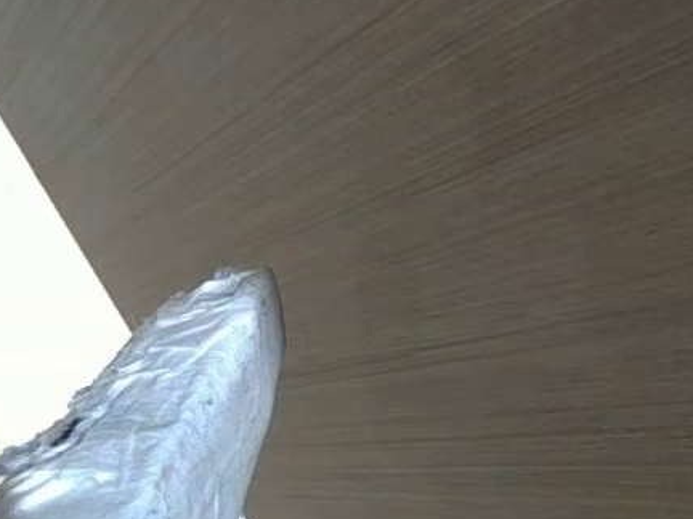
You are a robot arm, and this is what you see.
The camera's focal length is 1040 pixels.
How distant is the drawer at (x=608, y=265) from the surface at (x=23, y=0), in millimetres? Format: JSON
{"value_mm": 161}
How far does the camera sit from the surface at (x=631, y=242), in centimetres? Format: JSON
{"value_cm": 13.6}
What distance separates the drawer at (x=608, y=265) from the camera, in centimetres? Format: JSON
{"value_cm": 14.1}
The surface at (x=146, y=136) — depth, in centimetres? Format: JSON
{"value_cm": 23.6}
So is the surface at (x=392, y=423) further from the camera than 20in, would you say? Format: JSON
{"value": false}
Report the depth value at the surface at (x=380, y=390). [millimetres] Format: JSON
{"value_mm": 208}
